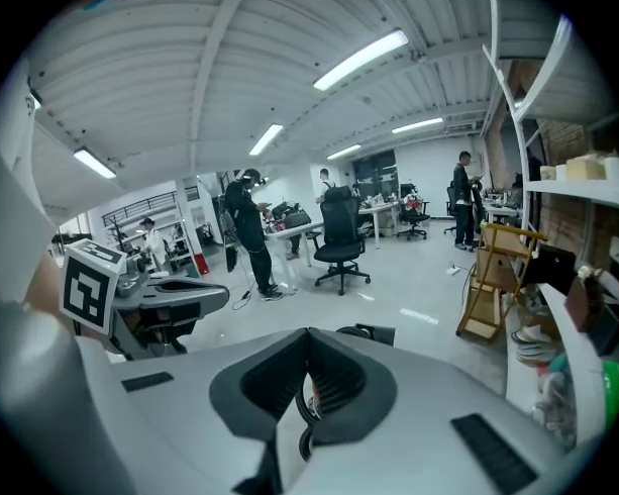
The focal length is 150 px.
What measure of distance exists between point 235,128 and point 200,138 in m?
0.705

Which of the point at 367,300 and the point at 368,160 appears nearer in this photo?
the point at 367,300

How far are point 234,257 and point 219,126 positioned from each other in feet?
8.060

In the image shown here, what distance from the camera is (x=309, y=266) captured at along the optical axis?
2.563 meters

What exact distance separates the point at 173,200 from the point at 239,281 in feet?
9.387

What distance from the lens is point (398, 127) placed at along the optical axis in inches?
106.50

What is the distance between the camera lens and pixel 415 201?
274.1 centimetres

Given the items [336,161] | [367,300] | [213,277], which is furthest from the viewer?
[336,161]

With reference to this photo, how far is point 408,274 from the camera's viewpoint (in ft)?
5.525

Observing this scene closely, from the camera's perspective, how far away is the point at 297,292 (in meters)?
1.834

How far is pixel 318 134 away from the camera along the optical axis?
11.338ft

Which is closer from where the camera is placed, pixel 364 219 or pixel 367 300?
pixel 367 300

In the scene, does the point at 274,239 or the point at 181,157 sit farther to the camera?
the point at 181,157

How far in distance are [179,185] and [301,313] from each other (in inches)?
163.04

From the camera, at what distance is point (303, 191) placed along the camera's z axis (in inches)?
183.19

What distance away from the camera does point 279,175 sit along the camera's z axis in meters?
4.899

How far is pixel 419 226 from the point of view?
3232 millimetres

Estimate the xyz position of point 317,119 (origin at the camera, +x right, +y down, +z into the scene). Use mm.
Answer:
(159, -2530, 2558)

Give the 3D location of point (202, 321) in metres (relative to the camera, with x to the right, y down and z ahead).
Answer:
(-1.275, 0.869, 1.484)

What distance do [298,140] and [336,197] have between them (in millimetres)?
2826

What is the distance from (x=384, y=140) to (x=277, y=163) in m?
3.298

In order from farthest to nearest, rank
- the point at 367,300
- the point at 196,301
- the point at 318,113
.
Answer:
the point at 318,113, the point at 367,300, the point at 196,301

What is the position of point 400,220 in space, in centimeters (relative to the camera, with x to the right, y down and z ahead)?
(231.1, -70.1, 356.7)
